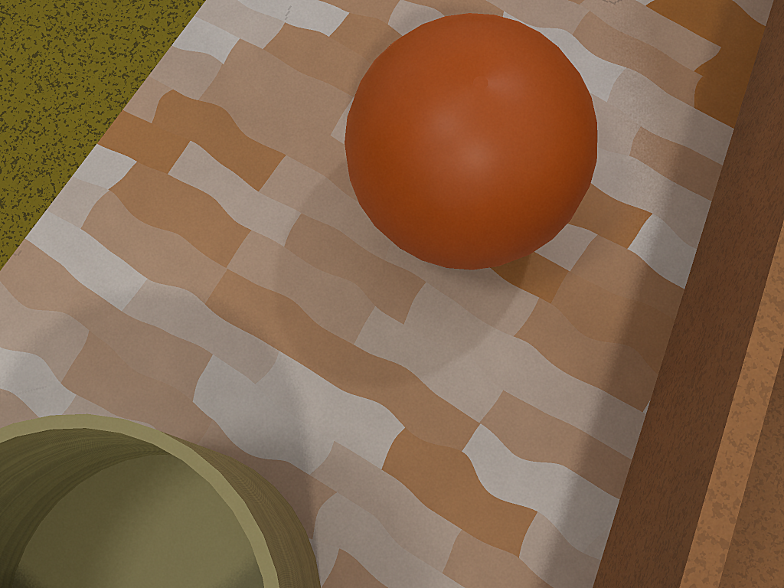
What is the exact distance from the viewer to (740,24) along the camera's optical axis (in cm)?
29.1

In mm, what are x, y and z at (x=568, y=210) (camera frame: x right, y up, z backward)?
(47, 22, -228)

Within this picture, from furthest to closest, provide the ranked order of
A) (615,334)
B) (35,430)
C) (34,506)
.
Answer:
(615,334) → (34,506) → (35,430)

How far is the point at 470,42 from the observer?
214mm

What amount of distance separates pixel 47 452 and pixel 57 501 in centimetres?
5.1

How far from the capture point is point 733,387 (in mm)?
187

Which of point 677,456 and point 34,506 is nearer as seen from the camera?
point 677,456

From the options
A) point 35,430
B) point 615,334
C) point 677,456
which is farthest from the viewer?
point 615,334

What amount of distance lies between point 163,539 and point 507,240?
0.131m

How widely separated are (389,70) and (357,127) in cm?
1.7

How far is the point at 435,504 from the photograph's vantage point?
0.827ft

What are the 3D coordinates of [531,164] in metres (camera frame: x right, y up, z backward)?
(0.035, 0.032, -0.211)

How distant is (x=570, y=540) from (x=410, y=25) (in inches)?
6.93

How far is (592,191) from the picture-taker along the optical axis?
27.6 cm

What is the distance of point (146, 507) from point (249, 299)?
69 mm

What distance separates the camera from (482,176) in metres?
0.210

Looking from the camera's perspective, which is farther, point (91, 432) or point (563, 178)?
point (563, 178)

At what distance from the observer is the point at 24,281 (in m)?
0.271

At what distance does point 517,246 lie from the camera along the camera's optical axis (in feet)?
0.748

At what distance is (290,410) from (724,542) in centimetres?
13.1

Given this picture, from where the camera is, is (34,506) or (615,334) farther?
(615,334)

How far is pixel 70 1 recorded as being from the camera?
1342 millimetres

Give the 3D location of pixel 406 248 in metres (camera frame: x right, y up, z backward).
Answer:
(0.004, 0.013, -0.237)
